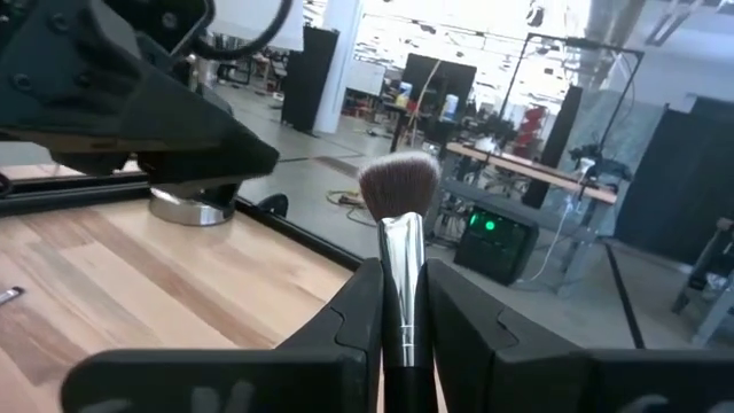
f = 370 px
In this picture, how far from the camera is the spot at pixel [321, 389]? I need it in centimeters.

3.6

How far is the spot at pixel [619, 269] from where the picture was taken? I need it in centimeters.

383.7

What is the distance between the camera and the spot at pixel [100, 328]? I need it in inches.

12.9

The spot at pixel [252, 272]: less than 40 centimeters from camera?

No.

